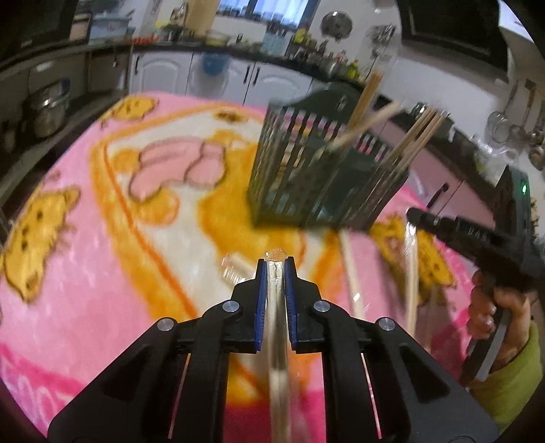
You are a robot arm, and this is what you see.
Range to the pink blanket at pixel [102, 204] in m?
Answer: approx. 0.180 m
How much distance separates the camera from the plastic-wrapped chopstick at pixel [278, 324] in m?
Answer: approx. 0.106 m
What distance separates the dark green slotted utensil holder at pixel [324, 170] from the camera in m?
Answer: approx. 0.195 m
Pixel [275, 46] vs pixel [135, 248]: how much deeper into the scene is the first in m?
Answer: approx. 1.205 m
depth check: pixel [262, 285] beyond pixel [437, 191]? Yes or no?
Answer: no
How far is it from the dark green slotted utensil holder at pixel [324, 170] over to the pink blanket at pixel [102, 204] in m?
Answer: approx. 0.244 m
